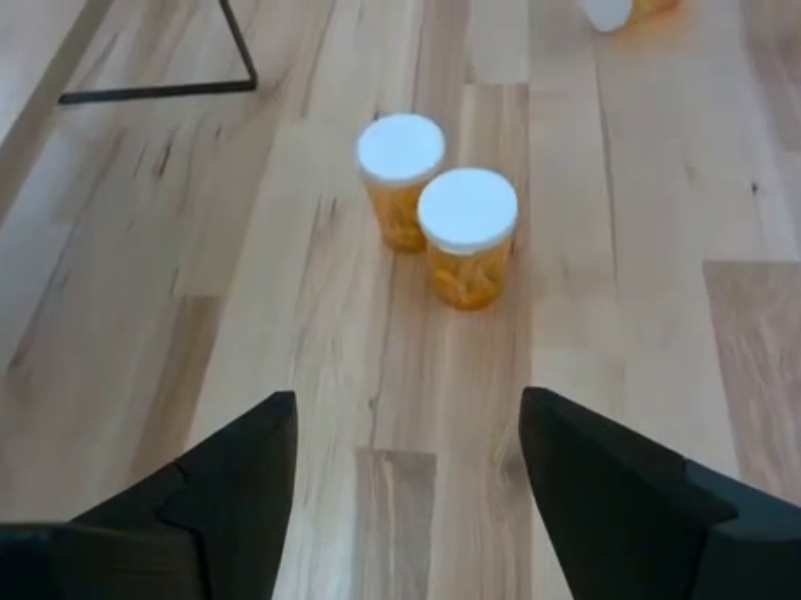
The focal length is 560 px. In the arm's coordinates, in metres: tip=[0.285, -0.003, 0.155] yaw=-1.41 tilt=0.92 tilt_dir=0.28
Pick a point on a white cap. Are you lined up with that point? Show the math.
White cap: at (467, 200)
Spot straight below the gripper: (438, 558)
Error right in the picture ≈ 0.027 m
Error up in the picture ≈ 0.142 m
Picture right, in the arm's axes = (cos(yaw), sin(yaw)) = (cos(-1.41), sin(-1.41)) = (0.160, -0.987)
Picture up, in the arm's axes = (-sin(yaw), cos(yaw)) = (0.987, 0.160)
Move = error right × picture right + error up × picture up = 0.027 × (0.160, -0.987) + 0.142 × (0.987, 0.160) = (0.144, -0.004) m
New position = tip + move = (0.285, -0.003) + (0.144, -0.004) = (0.429, -0.007) m
Distance to move = √(0.144² + (-0.004)²) = 0.144 m
Lined up (within 0.02 m)? 0.144 ≥ 0.02, so no
